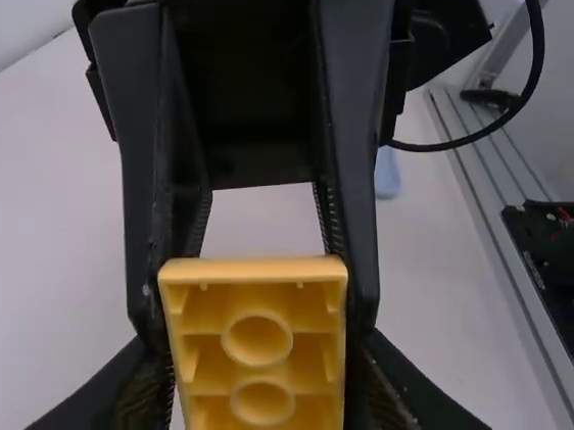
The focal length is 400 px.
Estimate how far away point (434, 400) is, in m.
0.056
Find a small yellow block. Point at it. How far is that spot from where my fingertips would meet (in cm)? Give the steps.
Where the fingertips would meet: at (257, 333), depth ≈ 9.5 cm
Small yellow block: at (257, 325), depth ≈ 7.4 cm
Forward = object depth - fingertip depth = 7.4 - 9.5 = -2.1 cm
Right of the fingertips ≈ 0.0 cm
Down from the fingertips ≈ -0.9 cm
Straight-line distance = √(forward² + right² + down²) = √((-2.1)² + 0.0² + (-0.9)²) = 2.3 cm
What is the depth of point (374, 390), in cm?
7.2
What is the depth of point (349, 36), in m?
0.090
